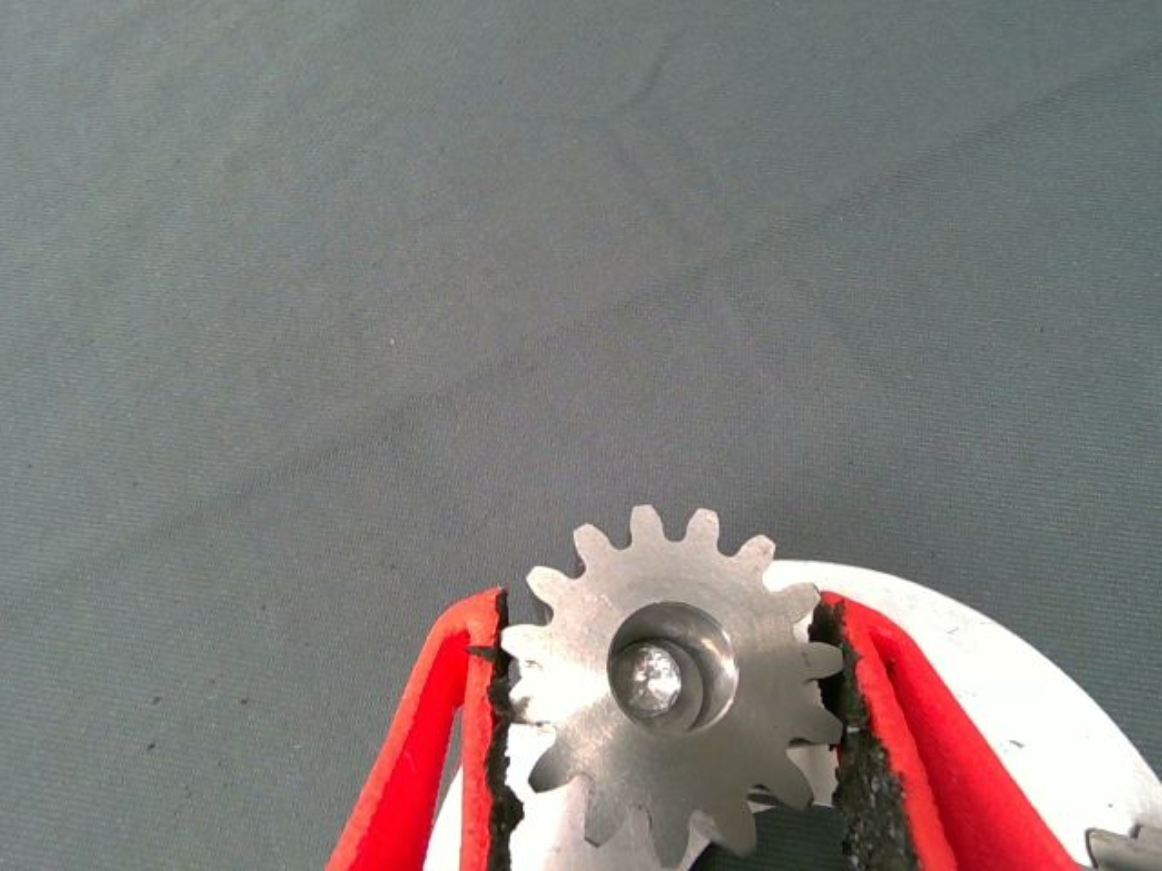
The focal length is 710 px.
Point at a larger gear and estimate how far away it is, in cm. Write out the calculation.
Location: (659, 603)
Edge pixels: (518, 713), (837, 651)
Size in the image = sqrt((837 - 518)**2 + (713 - 651)**2) = 325 px
Real size ~ 3.7 cm
Depth = focal length * real size / size in the image = 710 * 3.7 / 325 = 8.1 cm
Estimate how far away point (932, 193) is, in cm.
17.6
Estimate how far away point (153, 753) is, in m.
0.140
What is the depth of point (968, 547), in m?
0.147
